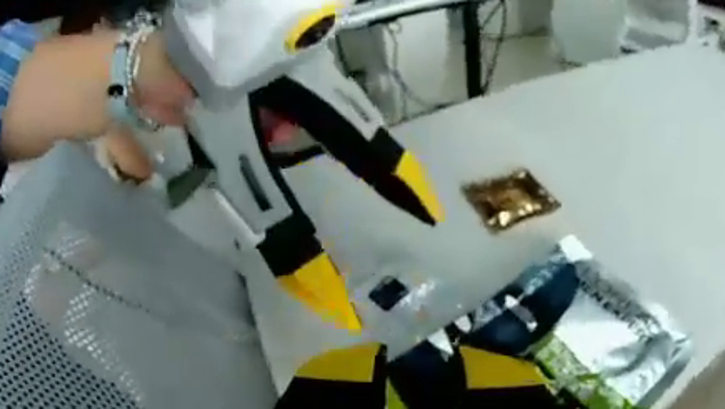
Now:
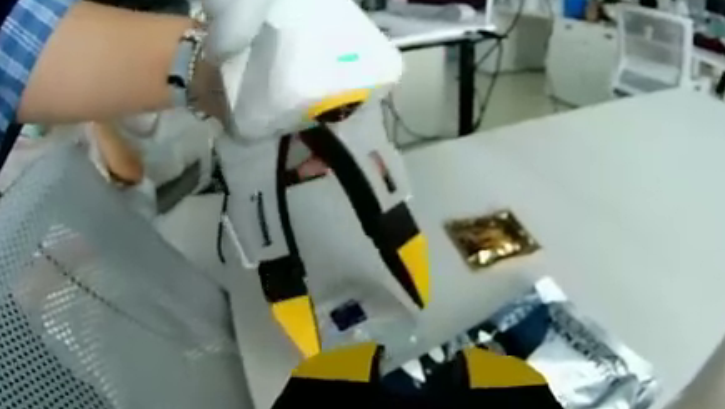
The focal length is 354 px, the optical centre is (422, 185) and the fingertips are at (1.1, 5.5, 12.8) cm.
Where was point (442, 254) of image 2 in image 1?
[460, 218]
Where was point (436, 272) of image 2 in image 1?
[455, 236]
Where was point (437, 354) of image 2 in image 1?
[463, 323]
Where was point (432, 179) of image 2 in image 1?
[445, 143]
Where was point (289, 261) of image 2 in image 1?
[296, 223]
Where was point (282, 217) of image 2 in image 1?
[276, 178]
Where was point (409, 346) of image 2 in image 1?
[433, 316]
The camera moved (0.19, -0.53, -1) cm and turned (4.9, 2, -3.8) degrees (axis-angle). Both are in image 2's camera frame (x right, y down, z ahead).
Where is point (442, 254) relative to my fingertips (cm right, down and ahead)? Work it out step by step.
Match in image 1: (460, 218)
Lens distortion: small
Without the rotation = (460, 218) rotated by (-4.9, -2, 3.8) degrees = (445, 251)
Disparity in x = 445 - 442 = 3 px, too small to triangulate
Depth ≈ 27.8 cm
Right of the camera = (x - centre x) × depth / focal length = (442 - 422) × 27.8 / 354 = 1.6 cm
Down from the camera = (y - centre y) × depth / focal length = (254 - 185) × 27.8 / 354 = 5.4 cm
From the fingertips = (right, down, depth) - fingertips = (1.6, 5.4, 27.8) - (1.1, 5.5, 12.8) = (0.5, -0.1, 15.0) cm
Would the fingertips close on that exact spot? no
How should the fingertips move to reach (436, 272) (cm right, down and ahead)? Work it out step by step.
Match in image 1: (455, 236)
Lens distortion: small
Without the rotation = (455, 236) rotated by (-4.9, -2, 3.8) degrees = (439, 269)
Disparity in x = 439 - 436 = 3 px, too small to triangulate
Depth ≈ 26.2 cm
Right of the camera = (x - centre x) × depth / focal length = (436 - 422) × 26.2 / 354 = 1.0 cm
Down from the camera = (y - centre y) × depth / focal length = (272 - 185) × 26.2 / 354 = 6.4 cm
From the fingertips = (right, down, depth) - fingertips = (1.0, 6.4, 26.2) - (1.1, 5.5, 12.8) = (-0.1, 0.9, 13.4) cm
Would the fingertips close on that exact spot? no
